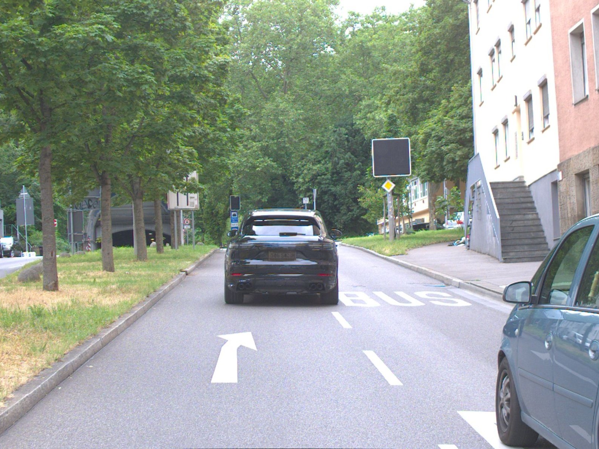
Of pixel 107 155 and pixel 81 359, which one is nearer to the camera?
pixel 81 359

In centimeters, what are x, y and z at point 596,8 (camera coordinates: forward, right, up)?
(2562, 591, 427)

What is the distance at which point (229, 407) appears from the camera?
1024 centimetres

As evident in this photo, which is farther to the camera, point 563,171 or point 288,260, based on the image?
point 563,171

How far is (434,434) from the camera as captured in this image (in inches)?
357

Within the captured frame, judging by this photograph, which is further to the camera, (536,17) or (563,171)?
(536,17)

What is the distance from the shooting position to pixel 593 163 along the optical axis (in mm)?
26041

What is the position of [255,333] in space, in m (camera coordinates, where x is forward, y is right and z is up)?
(17.01, -0.58, -1.44)

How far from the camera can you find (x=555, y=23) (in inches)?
1339

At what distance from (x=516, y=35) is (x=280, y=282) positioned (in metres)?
22.8

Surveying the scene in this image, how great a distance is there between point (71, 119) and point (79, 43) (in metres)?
2.83

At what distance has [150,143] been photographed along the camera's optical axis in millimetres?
31985

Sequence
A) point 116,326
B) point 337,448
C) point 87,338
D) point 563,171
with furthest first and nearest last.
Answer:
point 563,171 > point 116,326 > point 87,338 > point 337,448

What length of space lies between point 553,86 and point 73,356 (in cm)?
2415

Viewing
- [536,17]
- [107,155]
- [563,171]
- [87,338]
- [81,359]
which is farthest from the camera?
[536,17]

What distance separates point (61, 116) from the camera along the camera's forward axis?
22.3 meters

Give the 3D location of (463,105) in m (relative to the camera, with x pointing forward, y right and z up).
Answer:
(52.96, 6.77, 4.88)

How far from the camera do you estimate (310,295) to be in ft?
70.2

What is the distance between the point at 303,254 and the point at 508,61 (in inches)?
972

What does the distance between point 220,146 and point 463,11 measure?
14712 mm

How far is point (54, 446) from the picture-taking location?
8354 mm

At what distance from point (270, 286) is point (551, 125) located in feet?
53.9

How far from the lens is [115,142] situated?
1210 inches
